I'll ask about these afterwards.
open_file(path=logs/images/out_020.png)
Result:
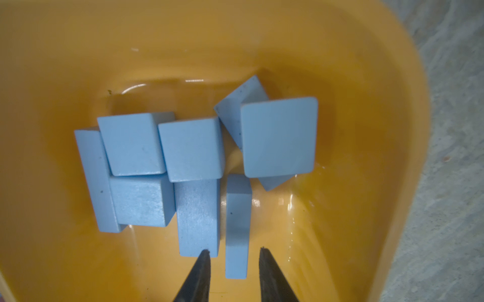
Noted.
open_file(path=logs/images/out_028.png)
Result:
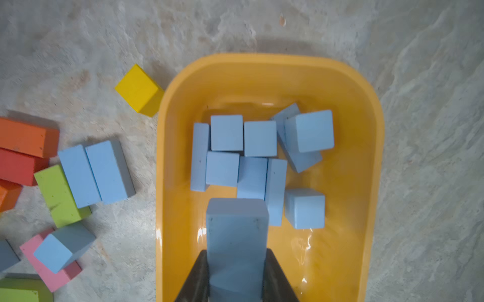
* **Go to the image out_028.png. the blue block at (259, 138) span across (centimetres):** 3.0
